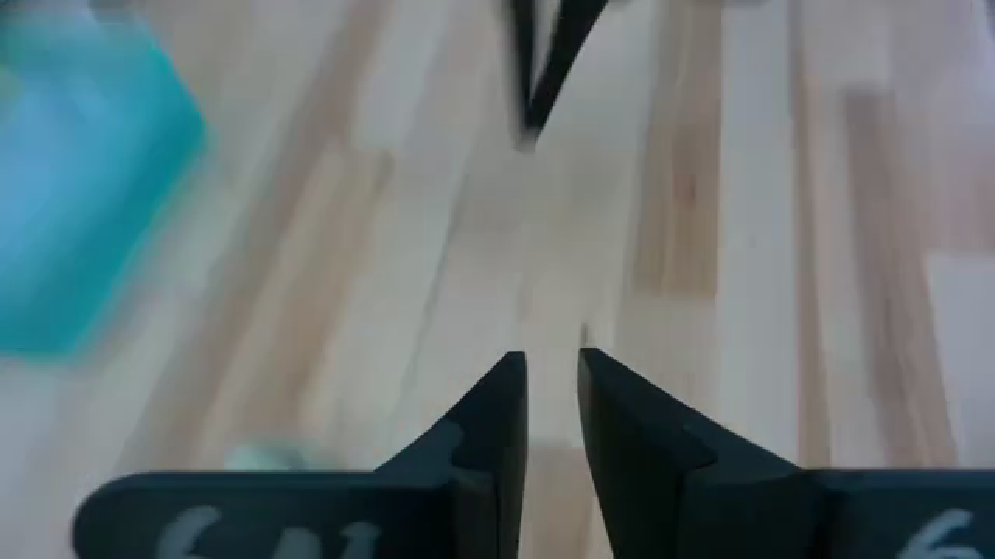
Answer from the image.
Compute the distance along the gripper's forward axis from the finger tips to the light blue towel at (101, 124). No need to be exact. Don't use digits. one hundred ninety millimetres
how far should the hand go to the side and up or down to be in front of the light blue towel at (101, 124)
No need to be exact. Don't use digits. two hundred thirty-one millimetres to the left and forty-four millimetres up
